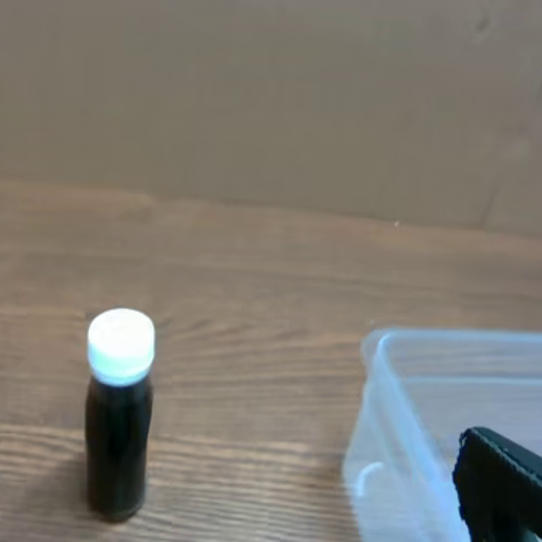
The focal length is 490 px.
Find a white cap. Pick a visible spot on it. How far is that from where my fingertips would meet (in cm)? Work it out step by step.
Where the fingertips would meet: pixel (217, 445), depth ≈ 9.5 cm
White cap: pixel (121, 337), depth ≈ 21.6 cm
Ahead = object depth − fingertip depth = 21.6 − 9.5 = 12.1 cm
Right of the fingertips ≈ -4.4 cm
Down from the fingertips ≈ -0.5 cm
Total distance = √(ahead² + right² + down²) = √(12.1² + (-4.4)² + (-0.5)²) = 12.9 cm
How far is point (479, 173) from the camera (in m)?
0.607
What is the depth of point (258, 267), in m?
0.496
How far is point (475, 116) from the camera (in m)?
0.569
